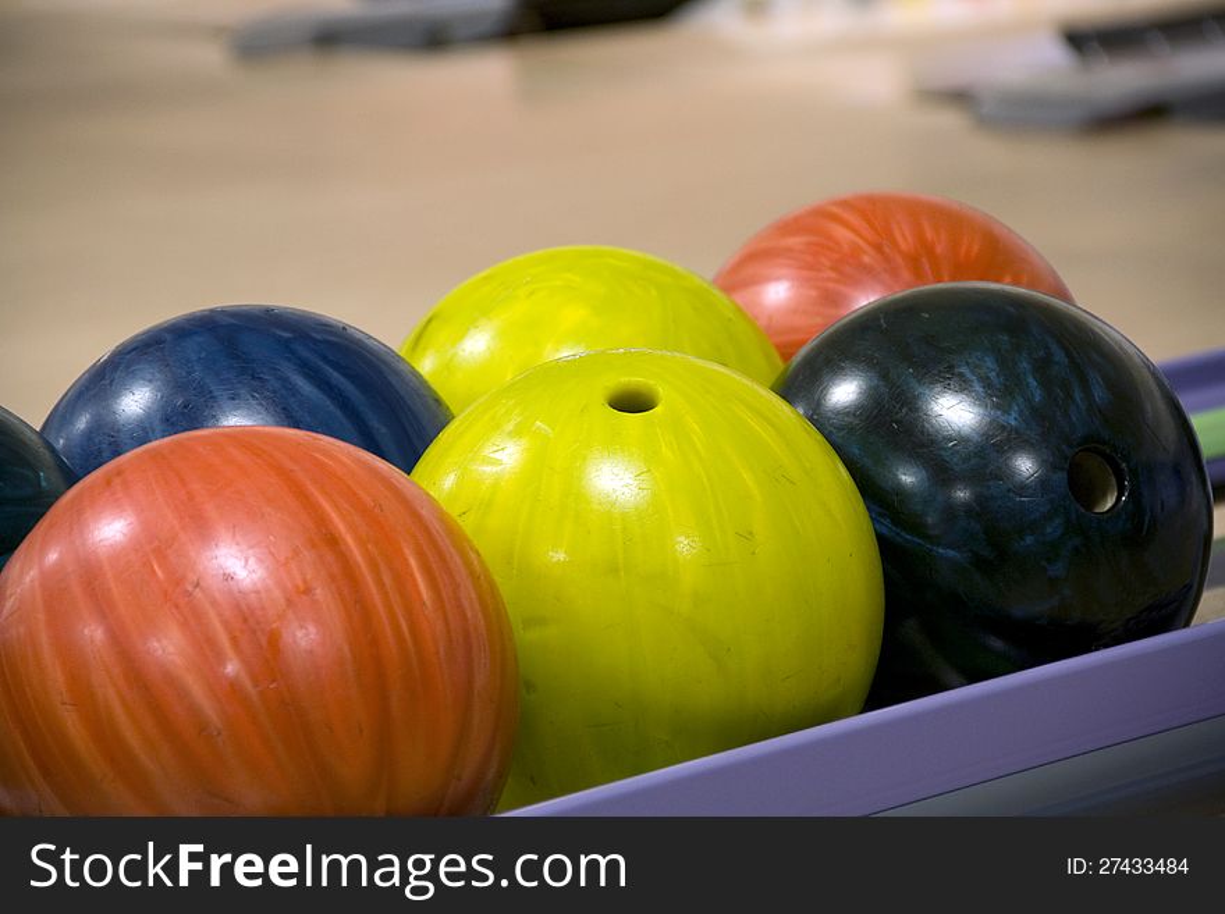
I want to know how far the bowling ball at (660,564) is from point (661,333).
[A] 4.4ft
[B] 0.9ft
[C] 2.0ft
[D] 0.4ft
B
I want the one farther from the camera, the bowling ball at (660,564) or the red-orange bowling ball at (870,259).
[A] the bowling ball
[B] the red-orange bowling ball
B
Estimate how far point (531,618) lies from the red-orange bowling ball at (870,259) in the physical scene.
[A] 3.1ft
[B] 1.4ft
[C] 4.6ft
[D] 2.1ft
B
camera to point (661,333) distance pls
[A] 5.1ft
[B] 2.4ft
A
